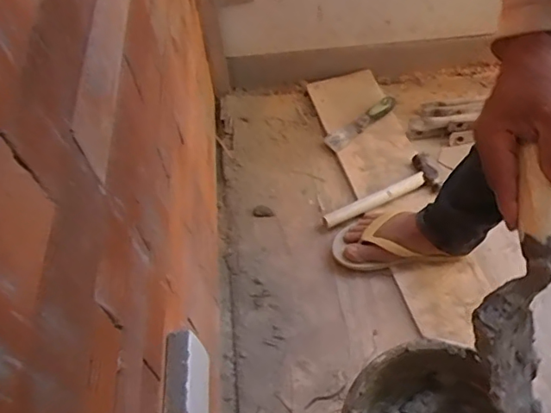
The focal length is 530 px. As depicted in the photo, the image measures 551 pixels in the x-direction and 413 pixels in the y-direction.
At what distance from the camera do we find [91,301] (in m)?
0.337

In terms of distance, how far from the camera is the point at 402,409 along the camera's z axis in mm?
704

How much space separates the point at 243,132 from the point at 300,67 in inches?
8.17

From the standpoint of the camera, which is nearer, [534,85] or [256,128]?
[534,85]

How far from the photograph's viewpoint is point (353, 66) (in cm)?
120.0

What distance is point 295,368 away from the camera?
0.852m

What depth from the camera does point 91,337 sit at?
33.5 centimetres

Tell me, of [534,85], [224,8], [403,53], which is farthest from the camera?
[403,53]

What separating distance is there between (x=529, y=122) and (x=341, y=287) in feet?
1.889

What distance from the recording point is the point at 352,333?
34.54 inches

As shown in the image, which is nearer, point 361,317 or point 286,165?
point 361,317

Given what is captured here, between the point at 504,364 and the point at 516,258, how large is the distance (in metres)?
0.600

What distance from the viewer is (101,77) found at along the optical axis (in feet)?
1.314

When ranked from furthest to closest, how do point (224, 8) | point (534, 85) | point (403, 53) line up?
point (403, 53), point (224, 8), point (534, 85)

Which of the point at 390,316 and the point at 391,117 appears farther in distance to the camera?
the point at 391,117

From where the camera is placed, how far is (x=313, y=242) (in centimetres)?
99.6

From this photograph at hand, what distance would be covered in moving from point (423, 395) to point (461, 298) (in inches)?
9.22

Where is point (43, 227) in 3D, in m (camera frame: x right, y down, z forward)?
(-0.122, 0.011, 0.285)

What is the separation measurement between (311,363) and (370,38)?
28.11 inches

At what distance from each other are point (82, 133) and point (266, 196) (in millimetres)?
701

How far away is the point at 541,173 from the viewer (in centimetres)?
41.5

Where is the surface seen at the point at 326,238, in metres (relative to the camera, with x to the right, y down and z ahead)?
(0.097, 0.060, 0.999)

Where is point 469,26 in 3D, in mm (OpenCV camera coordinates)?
(421, -391, 1111)
